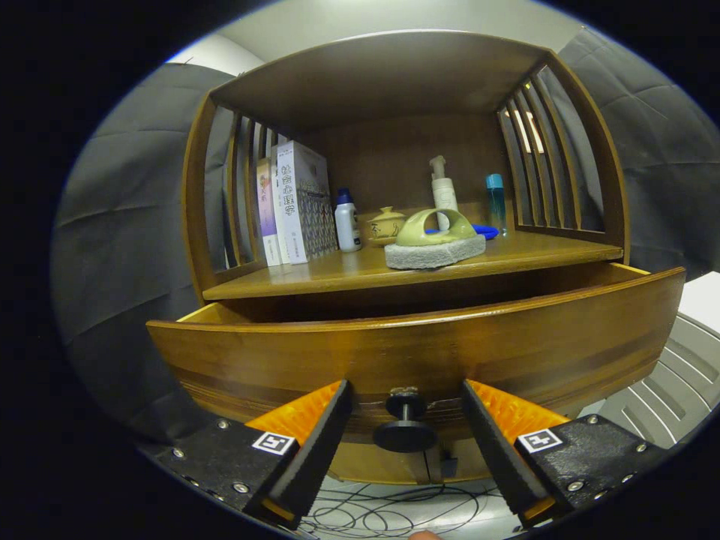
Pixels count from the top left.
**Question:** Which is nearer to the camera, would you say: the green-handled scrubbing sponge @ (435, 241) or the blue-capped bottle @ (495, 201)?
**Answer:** the green-handled scrubbing sponge

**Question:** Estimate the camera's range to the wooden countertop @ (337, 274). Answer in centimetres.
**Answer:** 26.5 cm

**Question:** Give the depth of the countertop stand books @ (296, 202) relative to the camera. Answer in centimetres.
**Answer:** 38.9 cm

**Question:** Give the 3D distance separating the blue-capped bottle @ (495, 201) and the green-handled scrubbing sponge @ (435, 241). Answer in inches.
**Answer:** 12.4 in

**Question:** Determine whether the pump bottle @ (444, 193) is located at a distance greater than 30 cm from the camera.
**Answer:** yes

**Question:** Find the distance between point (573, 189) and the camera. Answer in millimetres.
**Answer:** 236 mm

